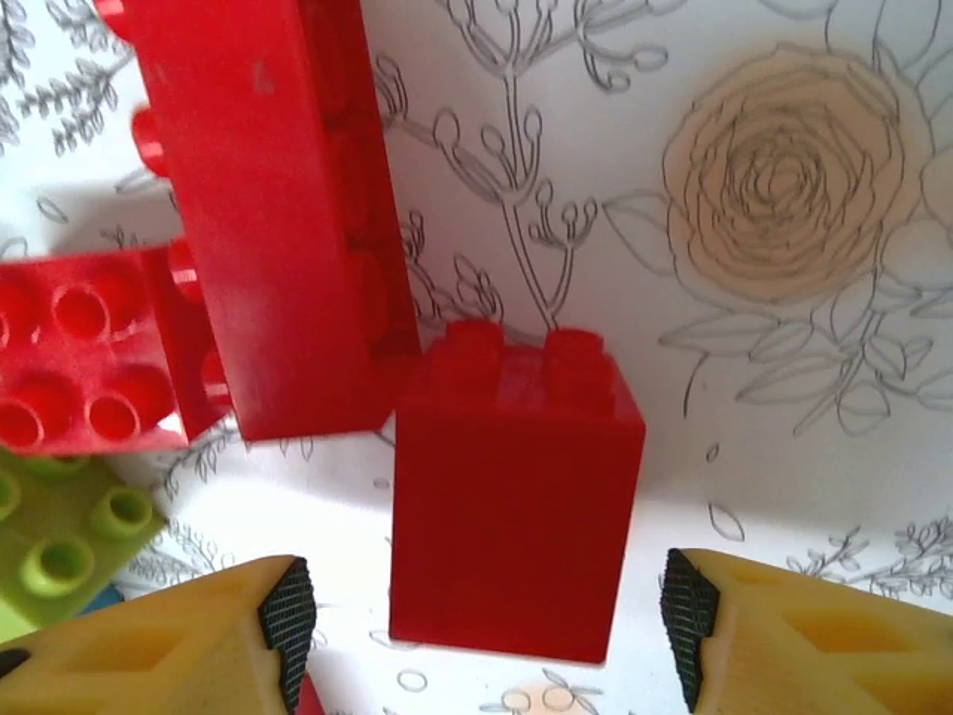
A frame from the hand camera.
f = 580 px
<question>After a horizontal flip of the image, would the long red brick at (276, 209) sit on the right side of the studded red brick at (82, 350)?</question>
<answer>no</answer>
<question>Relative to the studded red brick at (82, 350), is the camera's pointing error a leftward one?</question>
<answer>no</answer>
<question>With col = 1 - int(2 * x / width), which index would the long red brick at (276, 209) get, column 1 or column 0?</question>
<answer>column 1</answer>
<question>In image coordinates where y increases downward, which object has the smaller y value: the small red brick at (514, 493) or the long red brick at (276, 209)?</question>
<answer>the long red brick</answer>
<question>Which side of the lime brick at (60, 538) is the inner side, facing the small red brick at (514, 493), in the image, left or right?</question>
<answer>right</answer>
